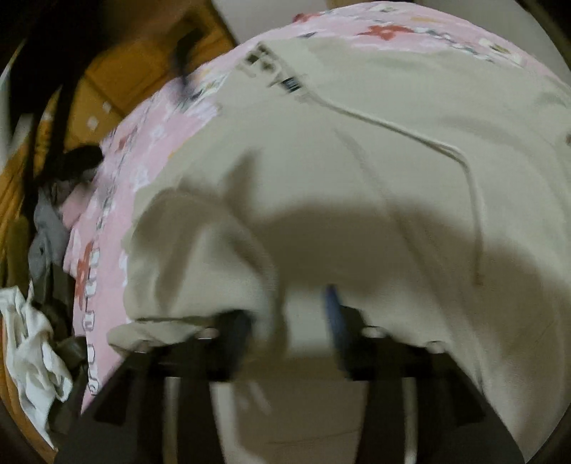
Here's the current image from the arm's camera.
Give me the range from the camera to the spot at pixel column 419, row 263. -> about 12.2 centimeters
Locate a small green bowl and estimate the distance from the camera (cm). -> There isn't a small green bowl in this view.
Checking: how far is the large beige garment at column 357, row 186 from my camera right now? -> about 16.3 centimeters
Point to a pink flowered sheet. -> column 107, row 200
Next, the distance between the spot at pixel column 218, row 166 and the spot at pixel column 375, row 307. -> about 22.0 centimeters
